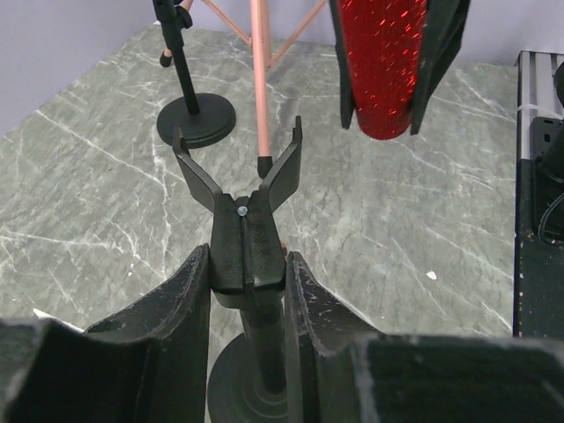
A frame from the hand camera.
For the fingertips to be even with the round-base stand at x=205, y=127, the arm must advance 34.3 centimetres.
In this image, the round-base stand at x=205, y=127 sits on the gripper's left.
